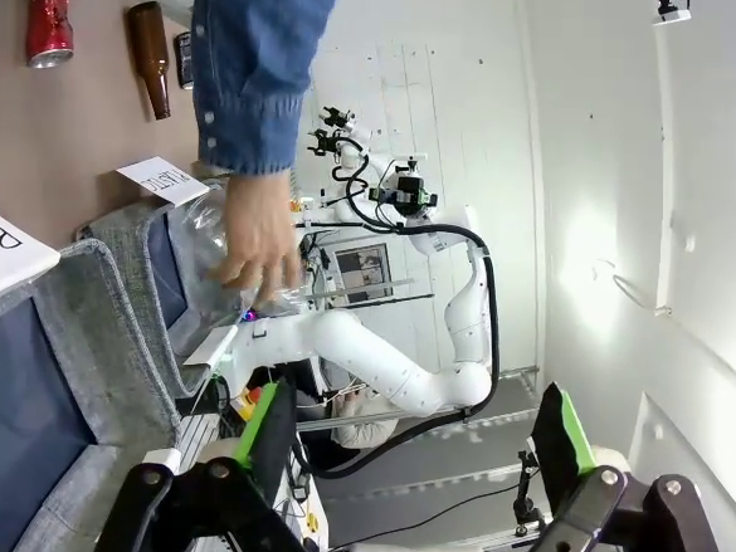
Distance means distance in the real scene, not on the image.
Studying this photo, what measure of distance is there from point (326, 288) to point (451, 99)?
176.3cm

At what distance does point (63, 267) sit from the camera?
14.66 inches

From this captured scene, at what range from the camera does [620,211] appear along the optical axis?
8.114 feet

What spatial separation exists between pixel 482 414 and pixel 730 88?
325.4 cm

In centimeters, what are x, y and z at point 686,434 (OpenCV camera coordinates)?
(173.1, 85.6, 194.9)

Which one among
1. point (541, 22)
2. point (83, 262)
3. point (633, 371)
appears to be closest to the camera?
point (83, 262)

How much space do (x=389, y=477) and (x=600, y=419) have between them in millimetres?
1675

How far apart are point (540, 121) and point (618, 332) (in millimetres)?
1765

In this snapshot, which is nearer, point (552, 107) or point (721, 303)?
point (721, 303)

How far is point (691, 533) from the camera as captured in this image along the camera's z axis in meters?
0.067

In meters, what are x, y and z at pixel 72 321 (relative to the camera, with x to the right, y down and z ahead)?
(-0.299, 0.044, 0.392)

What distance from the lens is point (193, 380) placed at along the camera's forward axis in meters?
0.547

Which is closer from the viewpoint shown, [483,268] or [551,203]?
[483,268]

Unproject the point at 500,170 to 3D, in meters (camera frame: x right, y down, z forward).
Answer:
(1.058, -0.855, 3.504)

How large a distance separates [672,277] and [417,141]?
214.4 centimetres

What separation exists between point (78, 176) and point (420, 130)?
321.9 cm

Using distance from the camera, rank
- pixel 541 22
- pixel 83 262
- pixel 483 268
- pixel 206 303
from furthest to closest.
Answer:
pixel 541 22 > pixel 483 268 > pixel 206 303 > pixel 83 262

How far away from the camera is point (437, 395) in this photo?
1.030m

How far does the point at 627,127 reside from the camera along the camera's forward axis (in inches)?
88.10

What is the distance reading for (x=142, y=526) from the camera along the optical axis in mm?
77

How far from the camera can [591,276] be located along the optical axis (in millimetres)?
2949

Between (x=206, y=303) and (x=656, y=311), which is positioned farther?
(x=656, y=311)

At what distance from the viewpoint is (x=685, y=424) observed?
77.28 inches
